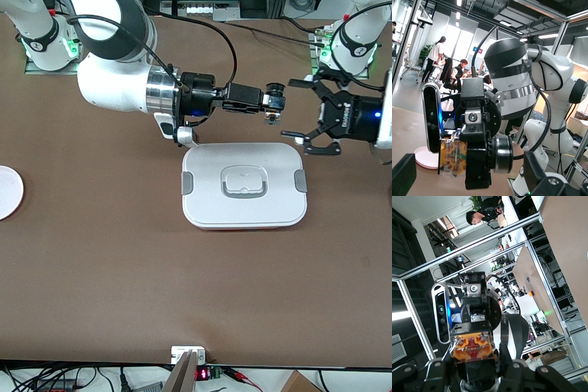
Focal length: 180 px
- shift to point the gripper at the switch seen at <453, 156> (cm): 2 to the left and 3 down
